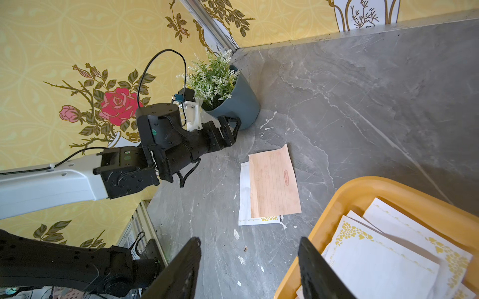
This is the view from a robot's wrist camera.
From the middle of the image, which direction, left or right, should a sideways sweep go so that it reaches the border having never met the stationery paper near (381, 271)? -> Left
Would the left arm have the shorter reach to the stationery paper near (381, 271), if arms stood at the photo's left and right edges? -> No
